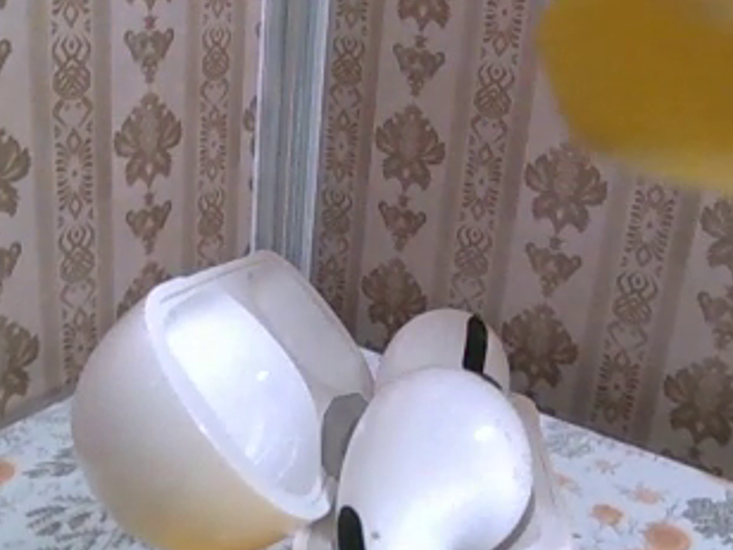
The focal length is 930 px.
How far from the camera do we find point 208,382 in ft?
0.228

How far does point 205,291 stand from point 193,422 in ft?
0.068

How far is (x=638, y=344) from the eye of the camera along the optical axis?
0.706 metres

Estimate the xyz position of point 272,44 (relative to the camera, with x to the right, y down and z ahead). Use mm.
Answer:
(-79, -196, 793)

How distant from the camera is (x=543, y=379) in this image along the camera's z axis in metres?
0.764

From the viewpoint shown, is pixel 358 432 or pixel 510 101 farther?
pixel 510 101

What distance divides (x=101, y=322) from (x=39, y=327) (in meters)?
0.059

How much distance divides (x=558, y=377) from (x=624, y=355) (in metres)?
0.063

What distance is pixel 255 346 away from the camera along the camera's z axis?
0.257 feet

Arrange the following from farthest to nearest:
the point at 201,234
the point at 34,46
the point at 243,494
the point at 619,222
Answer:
the point at 201,234, the point at 619,222, the point at 34,46, the point at 243,494

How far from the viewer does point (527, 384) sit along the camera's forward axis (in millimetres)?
774

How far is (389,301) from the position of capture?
2.734 feet

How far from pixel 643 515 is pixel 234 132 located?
0.453 metres

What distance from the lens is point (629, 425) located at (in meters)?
0.730

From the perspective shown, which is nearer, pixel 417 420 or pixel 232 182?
pixel 417 420

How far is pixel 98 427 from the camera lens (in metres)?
0.065

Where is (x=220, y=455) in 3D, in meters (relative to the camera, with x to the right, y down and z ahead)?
(-0.009, 0.012, 0.061)
